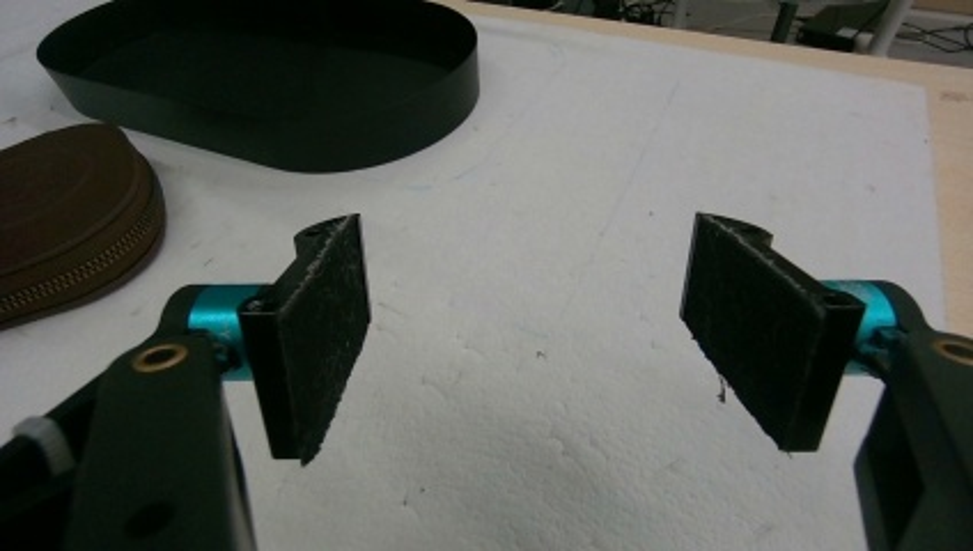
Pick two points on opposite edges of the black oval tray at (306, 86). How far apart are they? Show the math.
True span: about 24.7 cm
Opposite edges: (58, 83), (478, 88)
Apparent span = sqrt((478 - 58)^2 + (88 - 83)^2) = 420 px
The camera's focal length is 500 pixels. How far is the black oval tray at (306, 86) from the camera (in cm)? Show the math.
Depth = focal length * true span / apparent span = 500 * 24.7 / 420 = 29.4 cm
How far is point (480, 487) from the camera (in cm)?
14.2
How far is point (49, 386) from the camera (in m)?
0.175
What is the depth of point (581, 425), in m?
0.153
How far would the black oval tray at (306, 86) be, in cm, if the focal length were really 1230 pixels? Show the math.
Depth = focal length * true span / apparent span = 1230 * 24.7 / 420 = 72.3 cm
